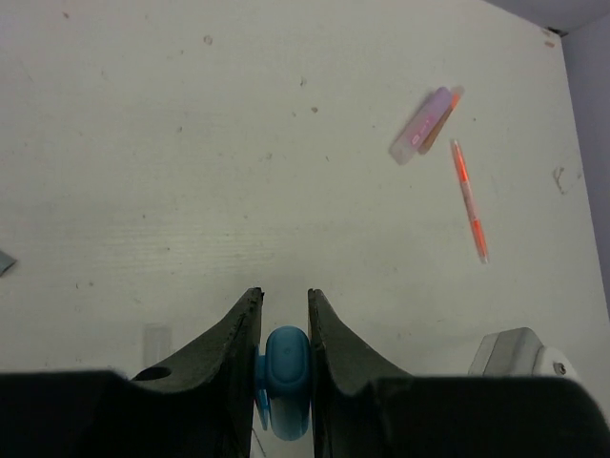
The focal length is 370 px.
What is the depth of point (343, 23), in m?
0.380
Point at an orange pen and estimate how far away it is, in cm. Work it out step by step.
Position in the image: (458, 157)
Edge pixels: (454, 141), (485, 263)
Span in the image = √((485 - 454)² + (263 - 141)²) = 126 px
True span ≈ 15.0 cm
Distance = focal length · true span / span in the image = 370 · 15.0 / 126 = 44.0 cm
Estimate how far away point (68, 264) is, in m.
0.232
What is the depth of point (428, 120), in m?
0.405
